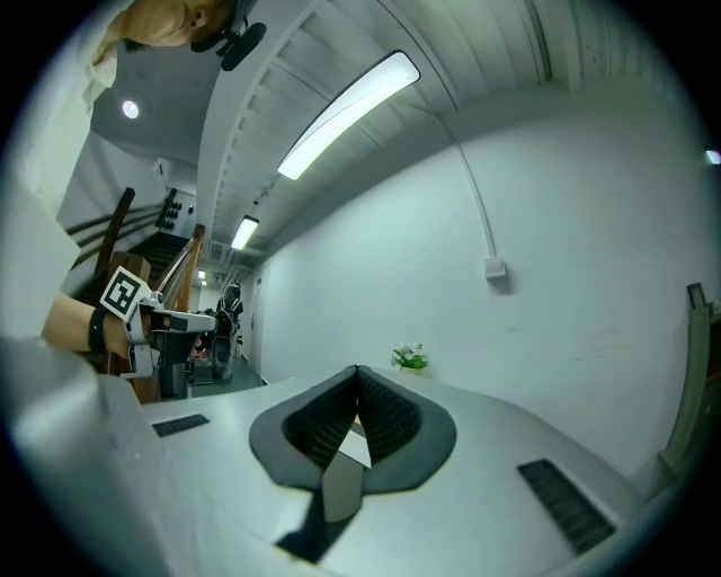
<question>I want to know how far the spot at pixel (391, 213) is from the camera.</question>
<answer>Around 1104 millimetres.</answer>
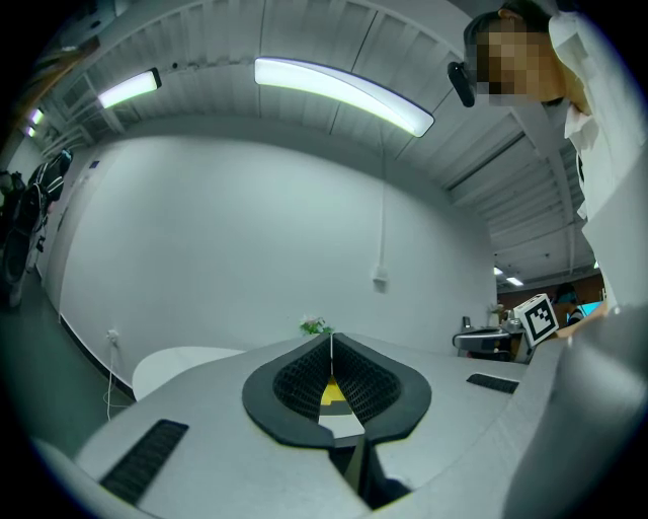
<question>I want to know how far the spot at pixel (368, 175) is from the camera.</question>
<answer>Around 1192 millimetres.</answer>
